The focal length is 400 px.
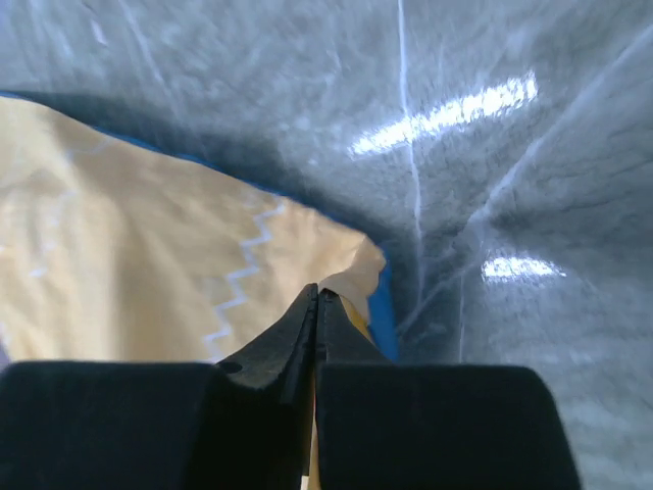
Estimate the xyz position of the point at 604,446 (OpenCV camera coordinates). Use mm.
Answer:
(107, 81, 158)

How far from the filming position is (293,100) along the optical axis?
0.632 feet

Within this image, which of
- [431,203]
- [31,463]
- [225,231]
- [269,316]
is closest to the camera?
[31,463]

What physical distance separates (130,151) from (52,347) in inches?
5.00

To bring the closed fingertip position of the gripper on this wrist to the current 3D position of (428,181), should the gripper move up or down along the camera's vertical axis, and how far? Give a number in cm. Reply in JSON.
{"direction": "up", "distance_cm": 4.4}

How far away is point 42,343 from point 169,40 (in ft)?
0.64

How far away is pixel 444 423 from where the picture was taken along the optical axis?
0.101 feet

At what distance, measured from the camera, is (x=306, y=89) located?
185mm

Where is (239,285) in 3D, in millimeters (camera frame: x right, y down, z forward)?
(-50, 22, 208)

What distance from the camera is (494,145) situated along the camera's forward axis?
143mm

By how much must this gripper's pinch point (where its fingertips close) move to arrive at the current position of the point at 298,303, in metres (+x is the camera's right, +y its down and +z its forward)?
(-0.005, 0.000, -0.029)

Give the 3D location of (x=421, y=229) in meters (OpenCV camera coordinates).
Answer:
(0.038, -0.006, 0.174)

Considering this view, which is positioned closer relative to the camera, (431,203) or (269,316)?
(431,203)

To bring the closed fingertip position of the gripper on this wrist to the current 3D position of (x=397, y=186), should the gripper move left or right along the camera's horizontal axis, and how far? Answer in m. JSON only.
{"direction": "right", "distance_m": 0.032}

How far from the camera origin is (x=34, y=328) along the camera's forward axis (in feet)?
0.78

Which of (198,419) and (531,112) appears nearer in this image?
(198,419)

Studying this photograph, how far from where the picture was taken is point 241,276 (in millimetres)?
210

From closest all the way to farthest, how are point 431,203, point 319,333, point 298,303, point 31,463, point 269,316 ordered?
point 31,463, point 319,333, point 298,303, point 431,203, point 269,316

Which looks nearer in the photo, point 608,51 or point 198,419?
point 198,419

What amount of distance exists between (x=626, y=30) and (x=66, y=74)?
0.39 metres

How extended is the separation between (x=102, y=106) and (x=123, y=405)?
0.35 meters

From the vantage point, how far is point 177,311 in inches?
8.26

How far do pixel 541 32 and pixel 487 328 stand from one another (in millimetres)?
113

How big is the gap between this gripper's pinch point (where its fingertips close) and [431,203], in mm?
60

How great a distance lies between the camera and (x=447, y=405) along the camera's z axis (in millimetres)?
32

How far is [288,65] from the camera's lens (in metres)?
0.19

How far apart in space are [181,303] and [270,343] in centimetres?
13.9
